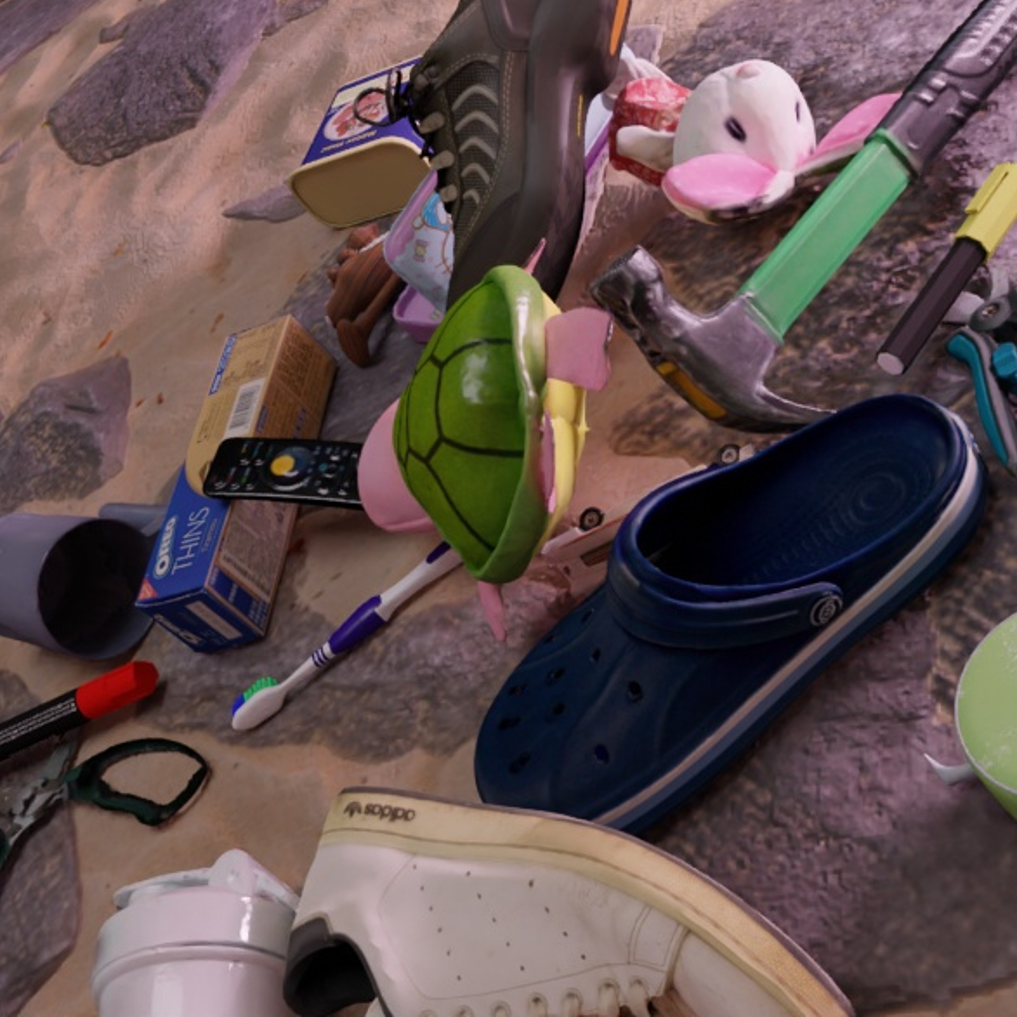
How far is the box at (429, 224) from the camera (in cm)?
95.2
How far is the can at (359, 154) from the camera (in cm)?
109.6
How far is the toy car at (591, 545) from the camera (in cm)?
72.5
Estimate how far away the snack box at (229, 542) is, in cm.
93.7
